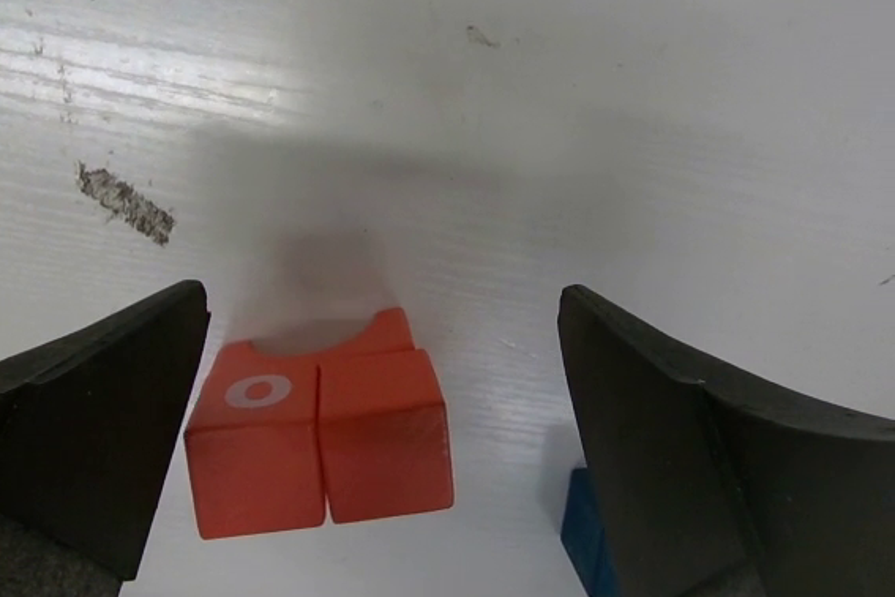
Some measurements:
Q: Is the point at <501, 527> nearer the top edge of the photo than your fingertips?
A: no
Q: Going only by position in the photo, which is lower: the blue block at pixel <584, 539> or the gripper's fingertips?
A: the blue block at pixel <584, 539>
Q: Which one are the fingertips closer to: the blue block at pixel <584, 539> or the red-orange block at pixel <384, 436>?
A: the red-orange block
